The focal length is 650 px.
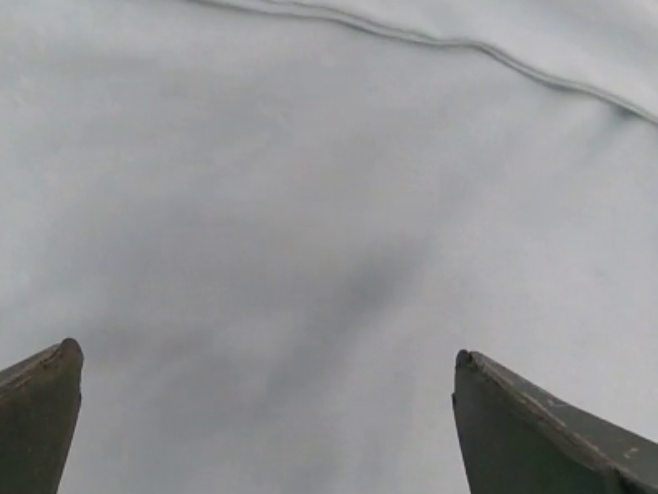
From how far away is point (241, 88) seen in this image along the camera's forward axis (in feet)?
0.841

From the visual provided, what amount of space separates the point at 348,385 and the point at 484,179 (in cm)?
11.1

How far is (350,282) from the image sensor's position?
278mm

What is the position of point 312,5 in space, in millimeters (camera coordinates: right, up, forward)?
(-7, 97, 266)

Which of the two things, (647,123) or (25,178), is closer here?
(25,178)

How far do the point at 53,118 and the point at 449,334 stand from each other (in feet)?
0.621

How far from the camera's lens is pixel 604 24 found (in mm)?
322

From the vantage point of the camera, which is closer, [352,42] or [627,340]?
[352,42]

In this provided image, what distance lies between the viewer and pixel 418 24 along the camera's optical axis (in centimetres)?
28.4

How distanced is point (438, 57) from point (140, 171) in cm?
13.8

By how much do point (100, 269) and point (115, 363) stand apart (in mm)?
37

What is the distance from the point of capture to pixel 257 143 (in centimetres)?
26.0

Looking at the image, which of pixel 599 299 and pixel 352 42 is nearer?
pixel 352 42

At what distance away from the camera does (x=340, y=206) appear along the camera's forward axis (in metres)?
0.275

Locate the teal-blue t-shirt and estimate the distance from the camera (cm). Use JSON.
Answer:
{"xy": [261, 131], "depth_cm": 26.0}

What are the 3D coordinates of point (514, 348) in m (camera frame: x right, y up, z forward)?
(0.088, -0.049, 0.312)

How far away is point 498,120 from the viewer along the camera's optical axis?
0.302 meters

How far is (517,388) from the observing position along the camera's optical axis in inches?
4.60
